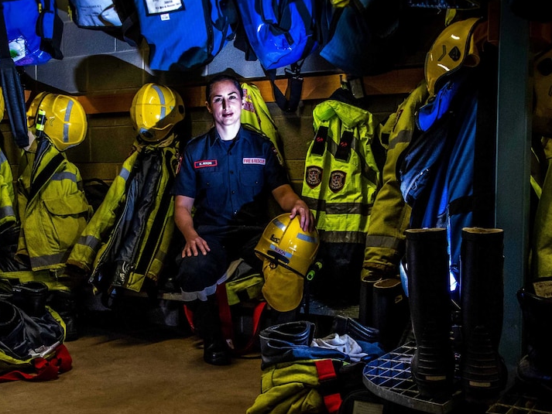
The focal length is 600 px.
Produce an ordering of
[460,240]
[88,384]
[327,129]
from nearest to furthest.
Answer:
[460,240], [88,384], [327,129]

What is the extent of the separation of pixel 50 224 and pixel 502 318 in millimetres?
2931

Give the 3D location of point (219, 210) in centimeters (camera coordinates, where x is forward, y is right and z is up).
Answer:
(348, -33, -2)

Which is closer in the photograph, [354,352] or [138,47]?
[354,352]

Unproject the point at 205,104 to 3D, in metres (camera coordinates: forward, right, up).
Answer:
(3.96, -0.47, 0.68)

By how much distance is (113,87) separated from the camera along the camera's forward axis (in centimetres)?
436

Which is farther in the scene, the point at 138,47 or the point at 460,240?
the point at 138,47

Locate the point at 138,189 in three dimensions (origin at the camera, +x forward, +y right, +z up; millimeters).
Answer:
(3701, -853, 105)

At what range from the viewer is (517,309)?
76.9 inches

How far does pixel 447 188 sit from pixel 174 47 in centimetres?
168

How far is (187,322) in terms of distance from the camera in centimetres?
369

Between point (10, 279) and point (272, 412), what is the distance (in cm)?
236

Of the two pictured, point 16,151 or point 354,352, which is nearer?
point 354,352

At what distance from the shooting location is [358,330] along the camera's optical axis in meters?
2.47

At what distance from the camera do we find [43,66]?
4.65 meters

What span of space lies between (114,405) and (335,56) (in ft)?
6.06

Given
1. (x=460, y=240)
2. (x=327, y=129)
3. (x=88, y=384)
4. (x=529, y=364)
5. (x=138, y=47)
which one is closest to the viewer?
(x=529, y=364)

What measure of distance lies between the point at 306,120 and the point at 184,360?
1.61 m

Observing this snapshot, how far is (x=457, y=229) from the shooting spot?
2.19m

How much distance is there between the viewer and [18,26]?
376 cm

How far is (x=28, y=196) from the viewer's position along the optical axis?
4065mm

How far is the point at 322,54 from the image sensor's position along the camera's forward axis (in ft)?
9.41

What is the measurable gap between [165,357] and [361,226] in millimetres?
1268
